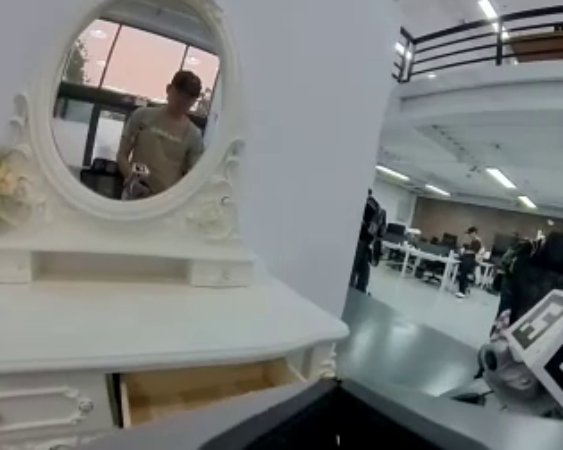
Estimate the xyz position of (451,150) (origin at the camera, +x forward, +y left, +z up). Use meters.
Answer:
(3.922, -2.803, 1.324)

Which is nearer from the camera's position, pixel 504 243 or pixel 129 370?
pixel 129 370

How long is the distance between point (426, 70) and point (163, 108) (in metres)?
3.42

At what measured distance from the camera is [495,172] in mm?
3870

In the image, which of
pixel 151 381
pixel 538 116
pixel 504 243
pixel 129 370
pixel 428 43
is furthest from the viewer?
pixel 504 243

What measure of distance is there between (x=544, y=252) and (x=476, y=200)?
5.17 metres

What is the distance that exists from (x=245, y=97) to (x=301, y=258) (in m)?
0.61

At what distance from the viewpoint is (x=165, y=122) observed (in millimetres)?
756

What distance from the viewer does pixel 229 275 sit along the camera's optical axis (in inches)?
29.85

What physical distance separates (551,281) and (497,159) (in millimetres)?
4135

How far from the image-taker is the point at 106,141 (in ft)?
2.28

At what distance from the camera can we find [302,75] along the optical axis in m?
0.92

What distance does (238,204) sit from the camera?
88.7 cm

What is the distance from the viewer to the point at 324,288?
1158mm

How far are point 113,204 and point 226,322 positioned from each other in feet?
1.47

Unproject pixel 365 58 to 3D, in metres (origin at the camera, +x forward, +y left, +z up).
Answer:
(1.055, -0.337, 0.744)

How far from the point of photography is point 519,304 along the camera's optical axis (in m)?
0.90

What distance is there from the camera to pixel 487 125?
279.6 cm

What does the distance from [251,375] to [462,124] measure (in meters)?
3.83

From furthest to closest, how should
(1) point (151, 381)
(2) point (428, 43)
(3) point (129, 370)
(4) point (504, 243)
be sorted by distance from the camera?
(4) point (504, 243) → (2) point (428, 43) → (1) point (151, 381) → (3) point (129, 370)

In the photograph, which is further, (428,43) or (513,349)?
(428,43)

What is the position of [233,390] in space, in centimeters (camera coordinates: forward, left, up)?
(53.0, 11.6, -35.2)
